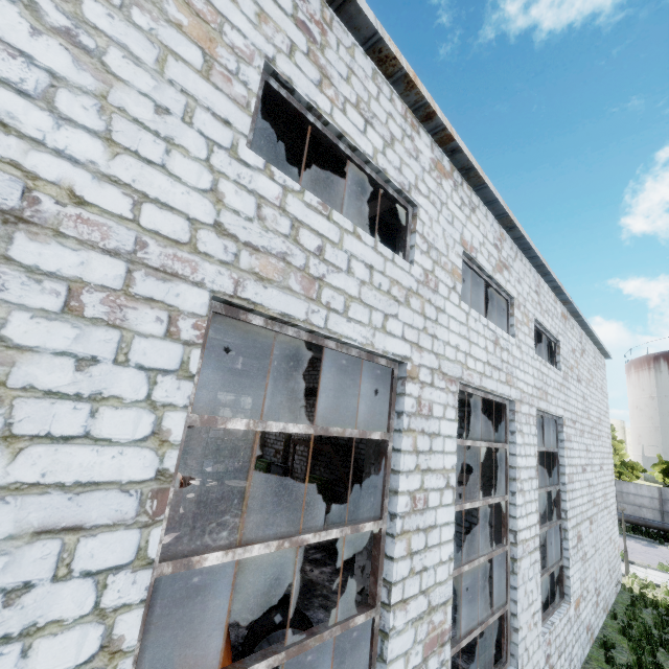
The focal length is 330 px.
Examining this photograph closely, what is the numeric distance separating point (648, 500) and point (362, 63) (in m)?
39.1

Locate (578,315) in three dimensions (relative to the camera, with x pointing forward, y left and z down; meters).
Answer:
(12.96, -9.46, -0.75)

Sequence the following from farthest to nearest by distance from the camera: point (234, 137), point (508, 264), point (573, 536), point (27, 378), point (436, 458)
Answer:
point (573, 536) > point (508, 264) > point (436, 458) > point (234, 137) > point (27, 378)

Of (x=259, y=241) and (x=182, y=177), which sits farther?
(x=259, y=241)

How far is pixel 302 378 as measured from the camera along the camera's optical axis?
21.7 meters

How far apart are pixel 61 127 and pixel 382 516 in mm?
4857

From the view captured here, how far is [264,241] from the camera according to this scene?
3.19m

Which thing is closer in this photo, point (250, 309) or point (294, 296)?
point (250, 309)

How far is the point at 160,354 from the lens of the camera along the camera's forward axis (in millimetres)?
2445

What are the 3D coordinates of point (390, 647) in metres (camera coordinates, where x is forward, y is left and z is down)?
(3.93, -0.66, 3.68)

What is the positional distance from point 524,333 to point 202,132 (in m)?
8.52

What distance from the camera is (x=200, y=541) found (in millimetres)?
13969

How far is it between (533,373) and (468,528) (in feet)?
23.8

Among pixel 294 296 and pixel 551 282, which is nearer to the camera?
pixel 294 296

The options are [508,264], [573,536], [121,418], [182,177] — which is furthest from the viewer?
[573,536]

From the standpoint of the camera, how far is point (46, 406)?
1.98 meters

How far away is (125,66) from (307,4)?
268 centimetres

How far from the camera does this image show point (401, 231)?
17.4 ft

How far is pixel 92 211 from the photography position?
2229 mm

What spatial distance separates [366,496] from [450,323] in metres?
3.16

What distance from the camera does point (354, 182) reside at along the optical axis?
6.96 metres

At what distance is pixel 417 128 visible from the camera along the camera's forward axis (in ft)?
18.2

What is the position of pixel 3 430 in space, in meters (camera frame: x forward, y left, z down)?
(1.85, 1.83, 0.53)
